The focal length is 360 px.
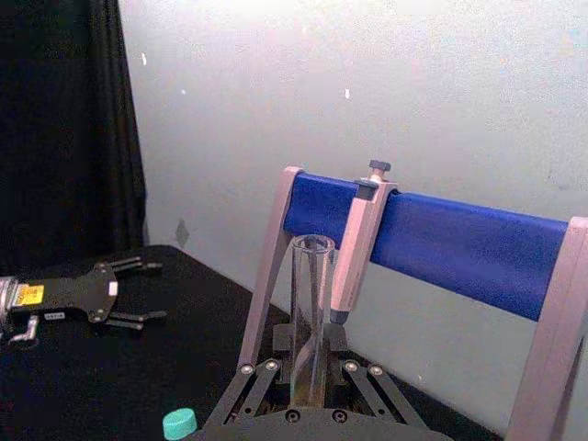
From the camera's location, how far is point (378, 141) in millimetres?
449

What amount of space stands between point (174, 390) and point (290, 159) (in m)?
0.360

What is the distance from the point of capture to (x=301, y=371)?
0.464ft

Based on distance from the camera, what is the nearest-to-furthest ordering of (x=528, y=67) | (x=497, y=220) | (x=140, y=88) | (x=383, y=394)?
(x=383, y=394), (x=497, y=220), (x=528, y=67), (x=140, y=88)

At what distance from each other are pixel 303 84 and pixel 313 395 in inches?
18.15

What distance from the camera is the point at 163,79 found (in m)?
0.816

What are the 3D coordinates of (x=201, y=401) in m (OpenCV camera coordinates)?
(-0.107, 0.215, 0.428)

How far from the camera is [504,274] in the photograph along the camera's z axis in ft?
0.829

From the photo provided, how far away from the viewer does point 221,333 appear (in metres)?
0.567

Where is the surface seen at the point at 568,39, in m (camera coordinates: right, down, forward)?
(0.231, -0.151, 0.300)

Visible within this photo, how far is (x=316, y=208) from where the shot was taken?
1.265 feet

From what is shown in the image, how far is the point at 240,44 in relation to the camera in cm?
60.5

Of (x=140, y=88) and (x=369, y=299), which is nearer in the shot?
(x=369, y=299)

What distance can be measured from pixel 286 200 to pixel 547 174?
25.4 centimetres

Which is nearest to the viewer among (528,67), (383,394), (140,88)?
(383,394)

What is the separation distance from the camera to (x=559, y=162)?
0.319 metres

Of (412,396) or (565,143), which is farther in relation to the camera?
(412,396)

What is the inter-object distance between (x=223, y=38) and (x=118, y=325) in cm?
50.8

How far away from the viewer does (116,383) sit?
45.0 centimetres

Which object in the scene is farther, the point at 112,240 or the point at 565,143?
the point at 112,240

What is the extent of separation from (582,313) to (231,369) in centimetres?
39.7

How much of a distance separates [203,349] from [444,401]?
32.8cm

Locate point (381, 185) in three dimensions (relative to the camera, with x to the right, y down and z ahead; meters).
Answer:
(0.076, -0.030, 0.308)
